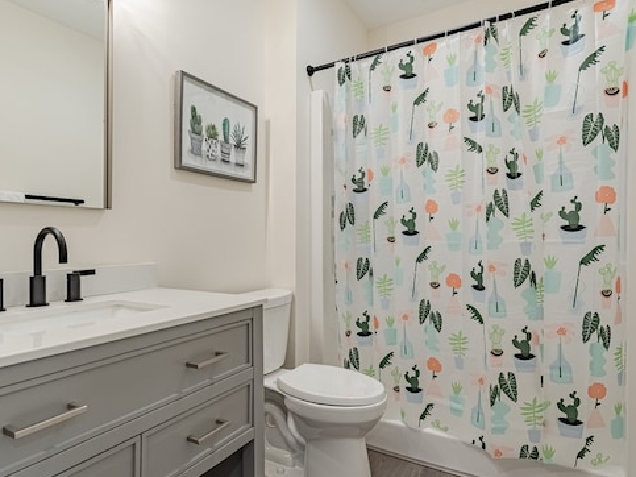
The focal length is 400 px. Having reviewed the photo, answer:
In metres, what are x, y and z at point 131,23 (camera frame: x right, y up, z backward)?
(-0.69, 0.80, -1.47)

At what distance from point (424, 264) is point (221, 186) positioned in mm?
1039

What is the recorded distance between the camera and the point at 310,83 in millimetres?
2231

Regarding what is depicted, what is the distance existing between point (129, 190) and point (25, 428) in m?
0.96

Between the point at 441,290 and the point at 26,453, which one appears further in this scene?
the point at 441,290

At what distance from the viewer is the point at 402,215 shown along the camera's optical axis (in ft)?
6.50

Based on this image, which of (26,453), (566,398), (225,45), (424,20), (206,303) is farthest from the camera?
(424,20)

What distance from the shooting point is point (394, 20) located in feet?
9.33

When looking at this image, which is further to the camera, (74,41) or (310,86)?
(310,86)

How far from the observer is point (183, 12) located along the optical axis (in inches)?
67.3

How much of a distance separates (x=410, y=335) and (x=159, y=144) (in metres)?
1.43

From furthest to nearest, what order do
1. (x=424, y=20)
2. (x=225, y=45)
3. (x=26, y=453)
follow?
1. (x=424, y=20)
2. (x=225, y=45)
3. (x=26, y=453)

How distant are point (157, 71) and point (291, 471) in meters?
1.80

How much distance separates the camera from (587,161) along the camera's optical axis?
1.59 meters

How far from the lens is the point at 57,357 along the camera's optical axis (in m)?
0.73

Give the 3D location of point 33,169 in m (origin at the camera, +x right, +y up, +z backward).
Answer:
(-0.85, 0.21, -1.19)

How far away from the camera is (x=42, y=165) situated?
1.22 m

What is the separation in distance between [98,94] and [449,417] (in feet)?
6.45

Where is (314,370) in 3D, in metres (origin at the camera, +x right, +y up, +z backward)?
(-0.02, -0.60, -1.84)

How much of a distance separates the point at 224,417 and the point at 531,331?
1.30 meters

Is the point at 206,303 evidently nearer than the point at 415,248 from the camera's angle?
Yes

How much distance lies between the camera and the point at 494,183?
69.4 inches

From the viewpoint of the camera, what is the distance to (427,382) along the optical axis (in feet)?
6.34
